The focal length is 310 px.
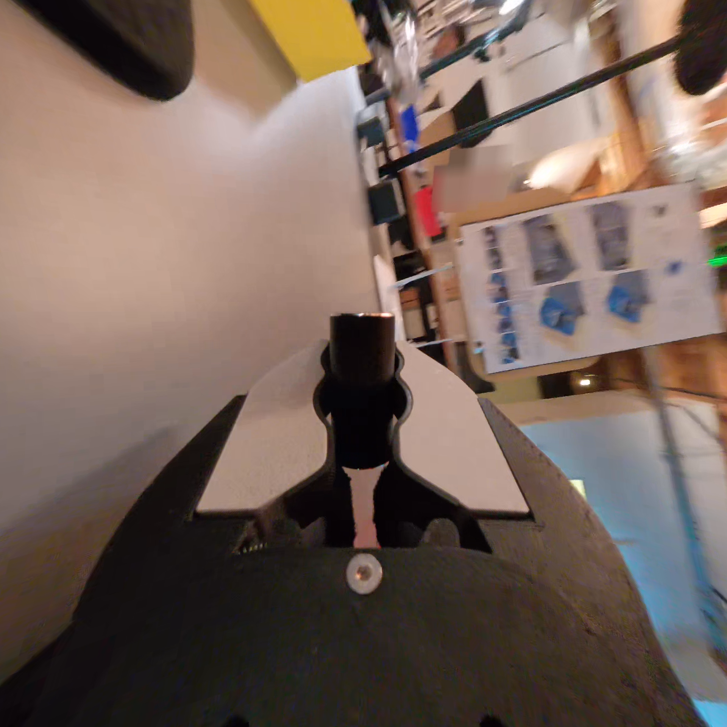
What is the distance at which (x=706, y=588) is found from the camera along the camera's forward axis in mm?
3527

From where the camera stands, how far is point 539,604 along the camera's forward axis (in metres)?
0.047

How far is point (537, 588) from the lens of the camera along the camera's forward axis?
0.049m

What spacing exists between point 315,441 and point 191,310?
0.135 meters

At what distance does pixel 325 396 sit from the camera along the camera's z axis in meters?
0.100

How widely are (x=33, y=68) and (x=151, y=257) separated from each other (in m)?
0.076

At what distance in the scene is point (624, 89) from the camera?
12.461 ft

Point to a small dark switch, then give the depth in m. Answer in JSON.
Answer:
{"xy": [361, 342], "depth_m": 0.095}

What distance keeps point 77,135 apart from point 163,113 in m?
0.065

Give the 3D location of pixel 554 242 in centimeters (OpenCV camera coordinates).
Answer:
(34.9, -22.2, 55.9)

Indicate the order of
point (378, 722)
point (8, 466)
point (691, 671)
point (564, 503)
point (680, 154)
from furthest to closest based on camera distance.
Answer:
point (691, 671) → point (680, 154) → point (8, 466) → point (564, 503) → point (378, 722)

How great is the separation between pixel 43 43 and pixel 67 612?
0.719ft

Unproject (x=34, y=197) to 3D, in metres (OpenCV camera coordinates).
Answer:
(-0.123, -0.062, 0.114)

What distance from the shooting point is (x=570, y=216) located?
558 millimetres

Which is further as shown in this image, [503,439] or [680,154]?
[680,154]

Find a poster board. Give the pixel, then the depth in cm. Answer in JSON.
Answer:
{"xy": [590, 283], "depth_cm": 55.4}

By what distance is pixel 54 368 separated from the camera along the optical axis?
0.111m

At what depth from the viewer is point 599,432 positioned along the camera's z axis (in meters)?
4.132

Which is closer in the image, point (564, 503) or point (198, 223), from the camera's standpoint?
point (564, 503)
